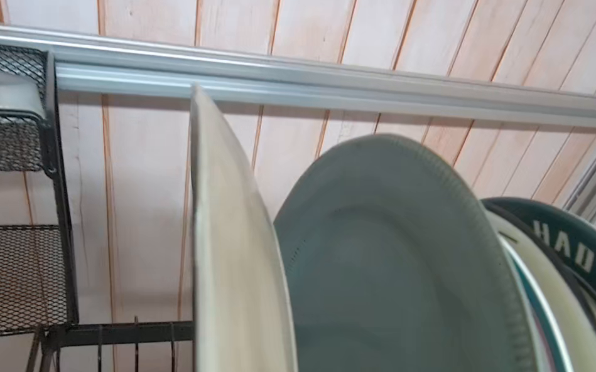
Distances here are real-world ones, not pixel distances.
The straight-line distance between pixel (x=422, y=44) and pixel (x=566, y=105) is 0.202 m.
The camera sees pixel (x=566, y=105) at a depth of 0.544 m.
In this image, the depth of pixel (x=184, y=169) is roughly 0.417 m.
